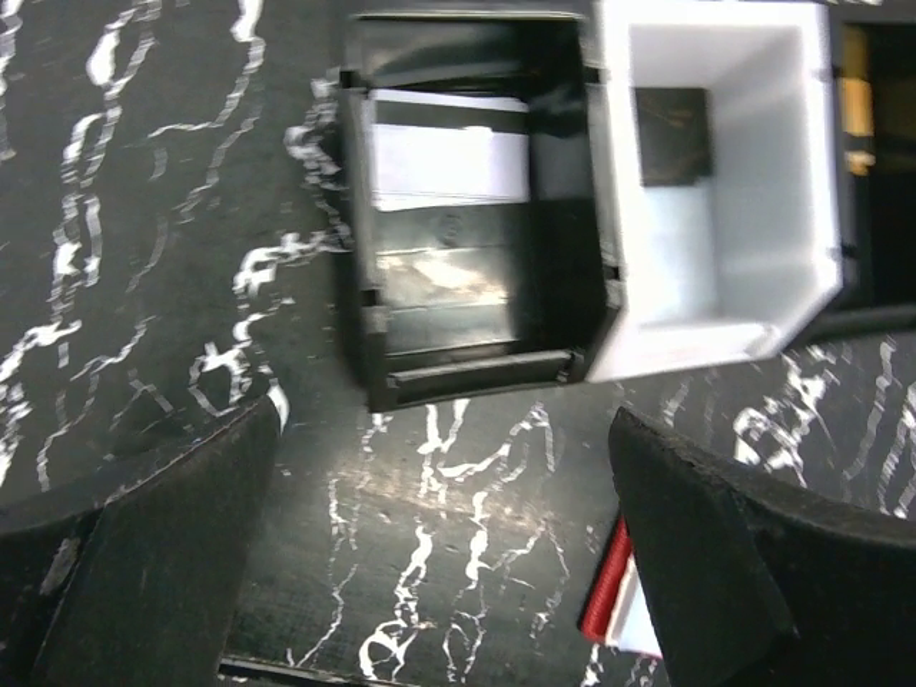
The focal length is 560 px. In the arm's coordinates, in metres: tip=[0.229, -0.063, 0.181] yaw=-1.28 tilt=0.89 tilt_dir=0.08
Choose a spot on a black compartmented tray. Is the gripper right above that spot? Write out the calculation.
Black compartmented tray: at (458, 322)
Spot straight below the gripper: (385, 385)
Error right in the picture ≈ 0.048 m
Error up in the picture ≈ 0.031 m
Picture right, in the arm's axes = (cos(yaw), sin(yaw)) = (cos(-1.28), sin(-1.28)) = (0.287, -0.958)
Picture up, in the arm's axes = (-sin(yaw), cos(yaw)) = (0.958, 0.287)
Move = error right * picture right + error up * picture up = 0.048 * (0.287, -0.958) + 0.031 * (0.958, 0.287) = (0.043, -0.037) m
New position = tip + move = (0.229, -0.063) + (0.043, -0.037) = (0.272, -0.100) m
Distance to move = sqrt(0.043^2 + (-0.037)^2) = 0.057 m
Lined up (within 0.02 m)? 0.057 >= 0.02, so no
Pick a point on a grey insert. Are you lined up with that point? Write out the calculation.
Grey insert: at (716, 286)
Spot straight below the gripper: (385, 385)
Error right in the picture ≈ 0.216 m
Error up in the picture ≈ 0.054 m
Picture right, in the arm's axes = (cos(yaw), sin(yaw)) = (cos(-1.28), sin(-1.28)) = (0.287, -0.958)
Picture up, in the arm's axes = (-sin(yaw), cos(yaw)) = (0.958, 0.287)
Move = error right * picture right + error up * picture up = 0.216 * (0.287, -0.958) + 0.054 * (0.958, 0.287) = (0.114, -0.191) m
New position = tip + move = (0.229, -0.063) + (0.114, -0.191) = (0.343, -0.254) m
Distance to move = sqrt(0.114^2 + (-0.191)^2) = 0.222 m
Lined up (within 0.02 m)? 0.222 >= 0.02, so no
